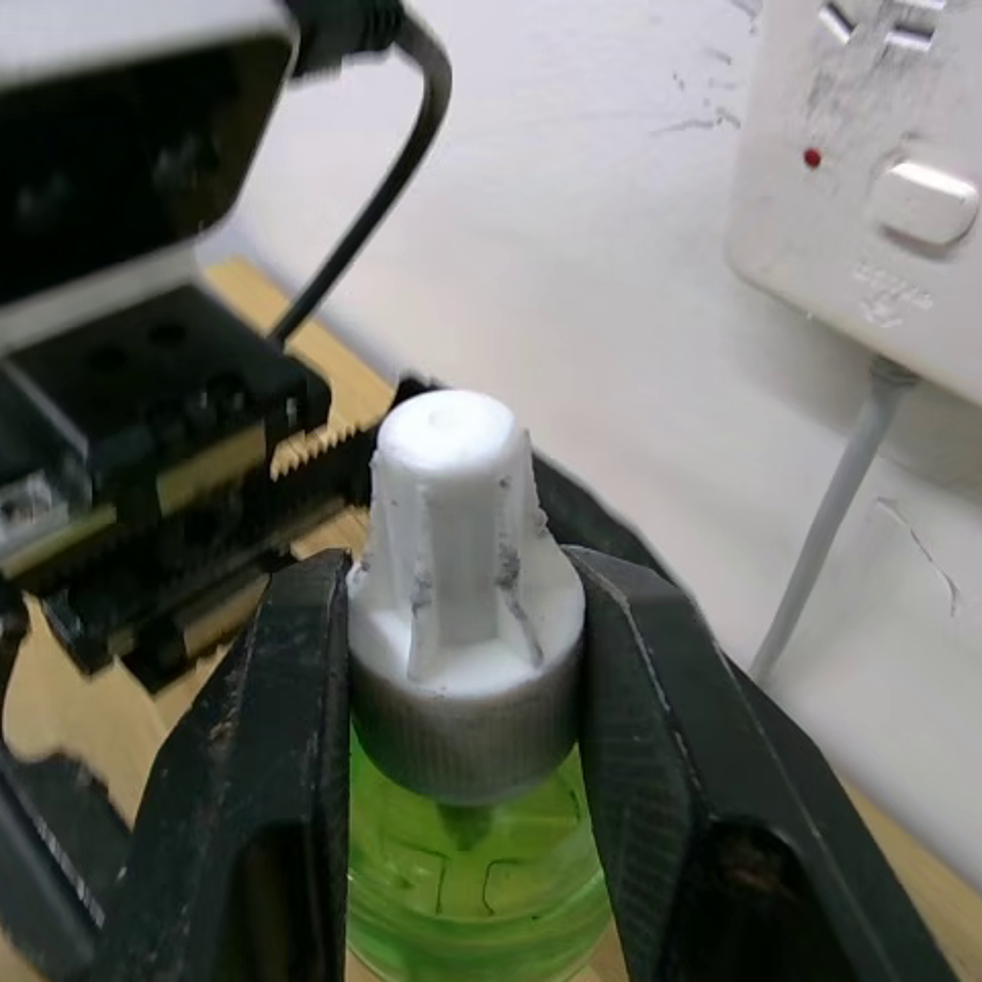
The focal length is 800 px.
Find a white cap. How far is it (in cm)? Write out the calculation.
Pixel: (465, 594)
Edge pixels: (466, 391), (466, 802)
Apparent size = 802 - 391 = 411 px
Actual size ≈ 4.3 cm
Depth = focal length · actual size / apparent size = 800 · 4.3 / 411 = 8.4 cm
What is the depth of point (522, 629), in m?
0.077
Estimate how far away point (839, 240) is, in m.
0.173
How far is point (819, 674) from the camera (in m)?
0.280
